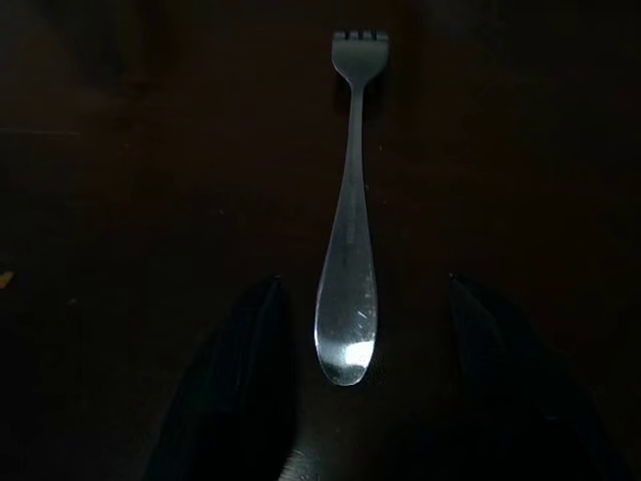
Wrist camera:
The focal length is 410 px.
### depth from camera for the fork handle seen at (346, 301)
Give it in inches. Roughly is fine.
4

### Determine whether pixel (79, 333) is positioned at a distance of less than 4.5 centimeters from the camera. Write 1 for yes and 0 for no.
0

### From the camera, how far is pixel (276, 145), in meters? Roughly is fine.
0.14

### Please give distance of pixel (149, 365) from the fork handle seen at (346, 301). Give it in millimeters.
53

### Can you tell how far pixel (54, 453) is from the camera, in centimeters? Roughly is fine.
10

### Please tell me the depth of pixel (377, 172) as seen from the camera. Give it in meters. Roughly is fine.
0.13

